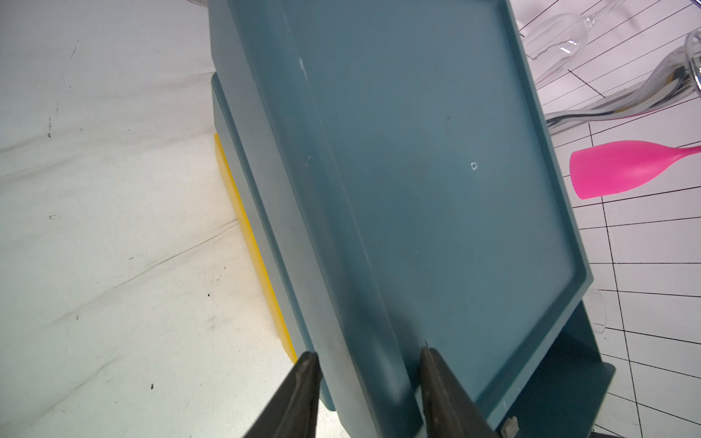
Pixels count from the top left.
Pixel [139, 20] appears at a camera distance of 24.5 cm.
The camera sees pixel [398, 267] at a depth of 9.3 cm.
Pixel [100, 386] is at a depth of 20.0 cm.
